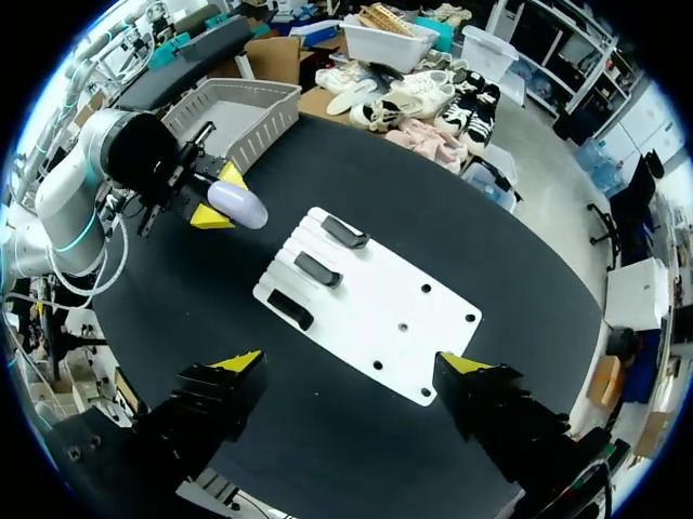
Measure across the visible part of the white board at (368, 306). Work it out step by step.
Real size ~ 16.0 cm
Endpoints: (336, 356), (400, 257)
Size in the image = sqrt((400 - 336)**2 + (356 - 257)**2) = 118 px
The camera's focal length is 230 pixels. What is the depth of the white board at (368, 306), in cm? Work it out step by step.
Distance from the camera = focal length * real size / size in the image = 230 * 16.0 / 118 = 31.2 cm
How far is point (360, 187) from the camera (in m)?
0.346
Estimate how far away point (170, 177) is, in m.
0.159
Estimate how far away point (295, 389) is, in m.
0.285
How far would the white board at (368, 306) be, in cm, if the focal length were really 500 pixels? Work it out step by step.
Distance from the camera = focal length * real size / size in the image = 500 * 16.0 / 118 = 67.8 cm
